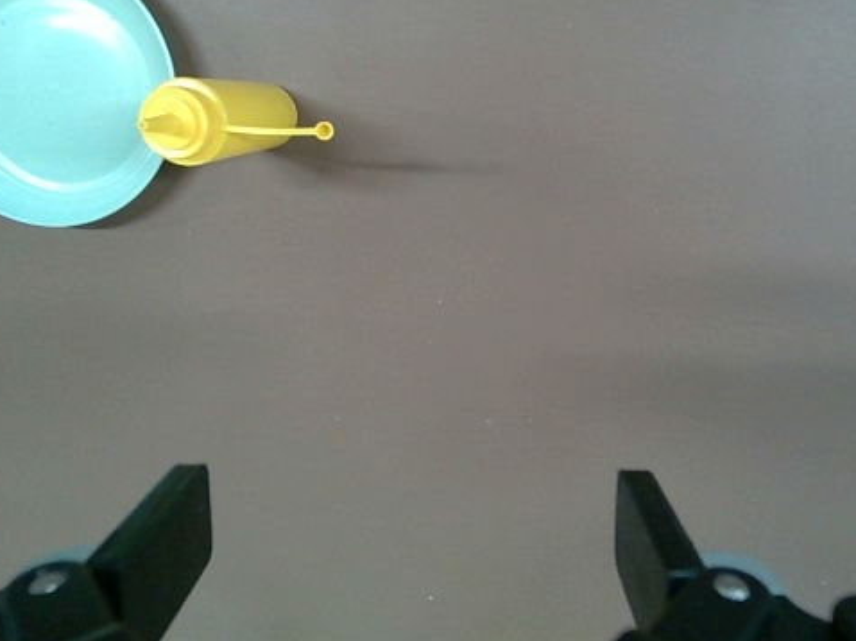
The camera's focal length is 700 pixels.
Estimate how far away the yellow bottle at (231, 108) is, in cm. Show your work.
Physical size ≈ 4.2 cm
Endpoints: (226, 80), (241, 152)
Size in the image = √((241 - 226)² + (152 - 80)²) = 74 px
Depth = focal length · physical size / size in the image = 700 · 4.2 / 74 = 39.7 cm
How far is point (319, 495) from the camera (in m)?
0.571
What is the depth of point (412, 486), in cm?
56.5
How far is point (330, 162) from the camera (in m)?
0.516
